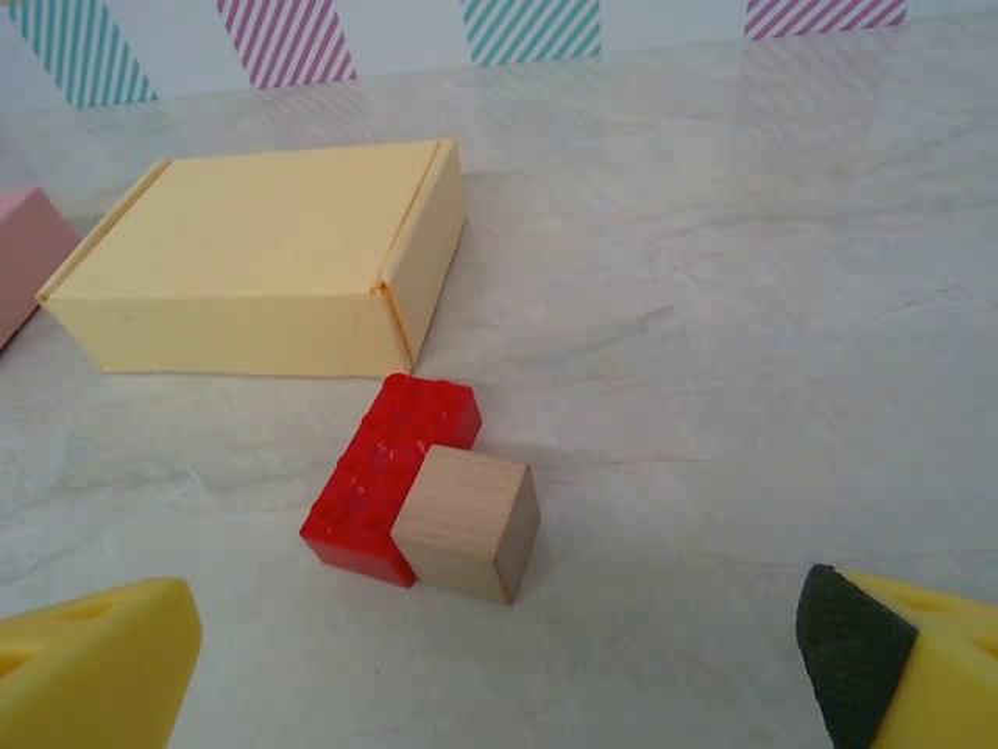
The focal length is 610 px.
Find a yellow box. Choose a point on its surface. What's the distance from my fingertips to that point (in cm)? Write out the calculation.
Where the fingertips would meet: at (501, 608), depth ≈ 9.3 cm
Yellow box: at (300, 264), depth ≈ 22.6 cm
Ahead = object depth − fingertip depth = 22.6 − 9.3 = 13.3 cm
Right of the fingertips ≈ -7.2 cm
Down from the fingertips ≈ -7.6 cm
Distance = √(ahead² + right² + down²) = √(13.3² + (-7.2)² + (-7.6)²) = 16.9 cm
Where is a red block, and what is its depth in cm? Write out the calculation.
Location: (414, 414)
Edges: (351, 570), (432, 381)
Span in the image = √((432 − 351)² + (570 − 381)²) = 206 px
Physical span ≈ 6.4 cm
Depth = focal length × physical span / span in the image = 610 × 6.4 / 206 = 19.0 cm
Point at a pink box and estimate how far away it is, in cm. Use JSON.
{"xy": [36, 234], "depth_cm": 31.2}
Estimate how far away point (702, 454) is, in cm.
19.3
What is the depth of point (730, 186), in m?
0.281
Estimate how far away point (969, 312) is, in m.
0.211
